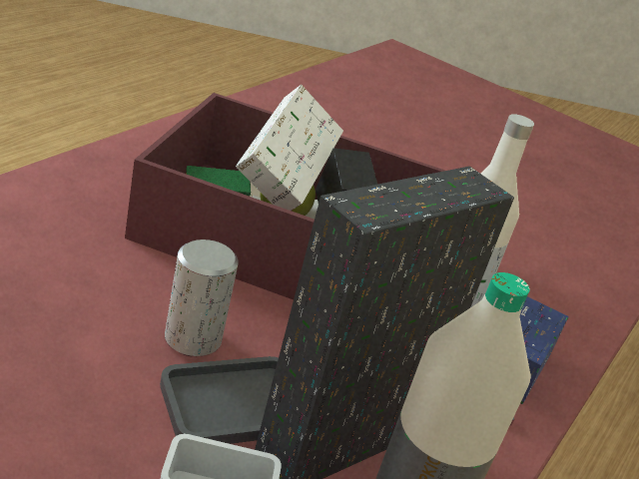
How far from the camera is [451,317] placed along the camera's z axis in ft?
2.79

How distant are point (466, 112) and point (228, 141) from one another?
0.65 metres

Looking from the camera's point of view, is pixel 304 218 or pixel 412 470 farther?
pixel 304 218

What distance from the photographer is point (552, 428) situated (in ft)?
3.34

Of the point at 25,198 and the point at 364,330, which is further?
the point at 25,198

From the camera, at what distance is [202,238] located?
1.11 m

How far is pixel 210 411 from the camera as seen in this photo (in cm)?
91.4

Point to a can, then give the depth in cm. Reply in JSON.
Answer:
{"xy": [200, 297], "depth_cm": 93.3}

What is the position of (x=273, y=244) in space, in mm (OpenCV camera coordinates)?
(-58, 7, 1084)

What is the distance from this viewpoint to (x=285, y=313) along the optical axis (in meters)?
1.09

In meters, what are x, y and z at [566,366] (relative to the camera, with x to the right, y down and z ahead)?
(0.321, 0.165, 1.127)

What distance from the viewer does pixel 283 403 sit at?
821mm

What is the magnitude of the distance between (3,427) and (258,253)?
38.1 cm

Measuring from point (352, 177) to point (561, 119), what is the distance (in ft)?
2.92

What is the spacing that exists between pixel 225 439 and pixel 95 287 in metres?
0.28

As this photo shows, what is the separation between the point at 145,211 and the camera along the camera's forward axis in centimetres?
111.5

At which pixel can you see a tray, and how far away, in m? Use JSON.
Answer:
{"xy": [219, 397], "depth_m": 0.934}

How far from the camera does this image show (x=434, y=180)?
2.586 feet
